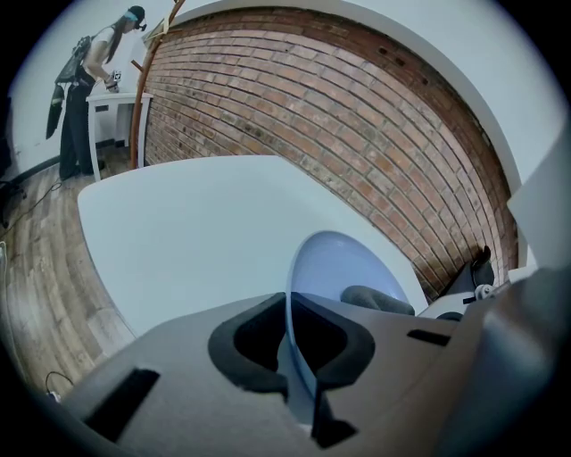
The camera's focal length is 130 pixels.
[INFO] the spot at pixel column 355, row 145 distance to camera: 42.7 centimeters
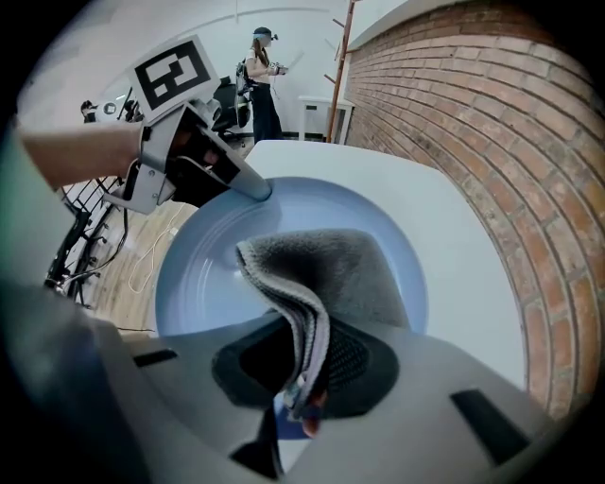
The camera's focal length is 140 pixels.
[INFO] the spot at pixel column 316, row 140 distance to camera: 214.2 centimeters
